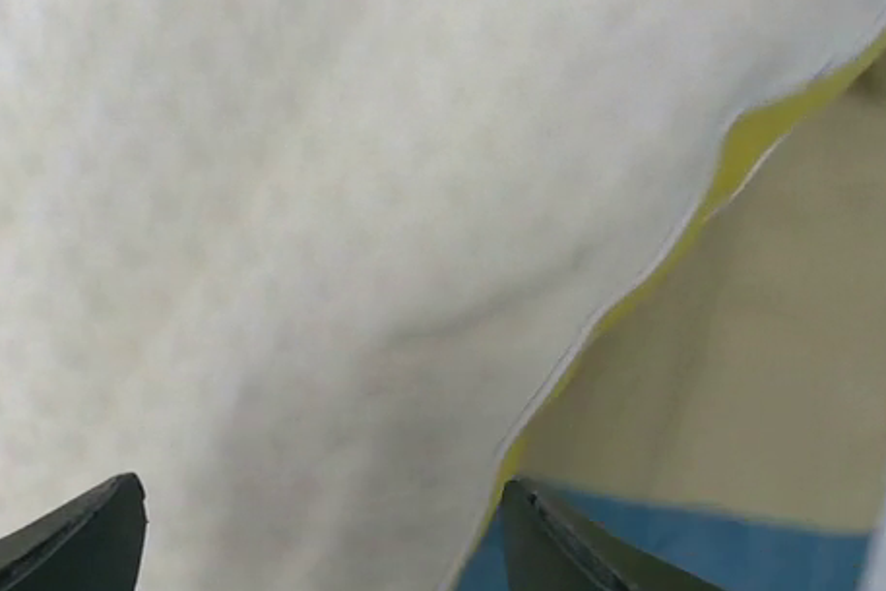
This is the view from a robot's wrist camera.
what depth is the textured pillow at 251,221 at
Measure in centimetres.

approximately 20.9 cm

Determine whether the textured pillow at 251,221 is positioned to the right of the gripper in the frame. Yes or no?

no

